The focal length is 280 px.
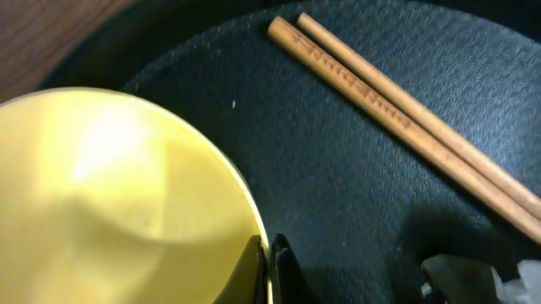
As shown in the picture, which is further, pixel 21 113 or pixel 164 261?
pixel 164 261

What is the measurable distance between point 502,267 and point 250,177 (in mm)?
129

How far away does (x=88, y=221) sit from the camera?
0.13 meters

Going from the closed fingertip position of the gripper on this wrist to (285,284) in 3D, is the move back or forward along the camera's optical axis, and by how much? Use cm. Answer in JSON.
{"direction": "back", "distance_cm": 3.4}

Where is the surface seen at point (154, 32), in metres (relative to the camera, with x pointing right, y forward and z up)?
(-0.049, 0.114, 0.051)

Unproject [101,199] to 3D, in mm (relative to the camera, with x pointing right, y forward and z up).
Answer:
(-81, 129, -22)

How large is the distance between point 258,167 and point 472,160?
9.6 cm

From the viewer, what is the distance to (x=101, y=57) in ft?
0.38

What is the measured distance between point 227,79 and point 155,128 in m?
0.04

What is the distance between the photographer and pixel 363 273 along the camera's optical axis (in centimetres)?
13.6

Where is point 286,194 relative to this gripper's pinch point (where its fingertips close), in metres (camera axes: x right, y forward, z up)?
(0.008, 0.037, 0.014)

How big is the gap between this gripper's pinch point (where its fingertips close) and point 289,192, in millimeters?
41

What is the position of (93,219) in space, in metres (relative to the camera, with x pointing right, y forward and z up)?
(-0.085, 0.130, -0.032)

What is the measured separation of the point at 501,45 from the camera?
11.8cm

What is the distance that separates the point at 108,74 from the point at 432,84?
0.473ft

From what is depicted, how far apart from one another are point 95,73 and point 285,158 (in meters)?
0.09

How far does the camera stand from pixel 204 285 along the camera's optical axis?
124 mm

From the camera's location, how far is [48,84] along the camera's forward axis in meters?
0.13

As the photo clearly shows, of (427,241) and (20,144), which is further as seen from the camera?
(427,241)

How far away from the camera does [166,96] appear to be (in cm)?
12.7

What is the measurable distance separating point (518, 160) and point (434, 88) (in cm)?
5.2

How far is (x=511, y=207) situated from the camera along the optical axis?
0.12 meters

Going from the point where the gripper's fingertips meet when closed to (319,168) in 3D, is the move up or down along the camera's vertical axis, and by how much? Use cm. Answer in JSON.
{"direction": "up", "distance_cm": 2.6}

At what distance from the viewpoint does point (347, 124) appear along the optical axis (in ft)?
0.41
